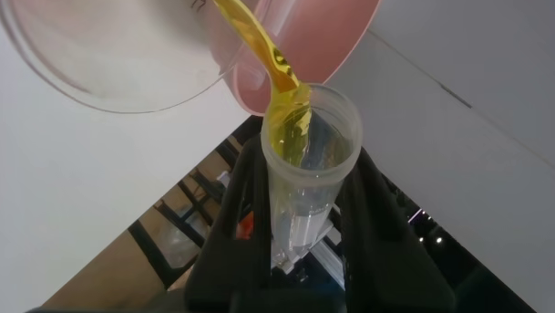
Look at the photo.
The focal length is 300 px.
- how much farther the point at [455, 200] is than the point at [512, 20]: 23.6 cm
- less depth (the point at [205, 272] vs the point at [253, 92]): the point at [205, 272]
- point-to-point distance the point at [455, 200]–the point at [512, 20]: 31.3 cm
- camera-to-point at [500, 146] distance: 35.2 cm
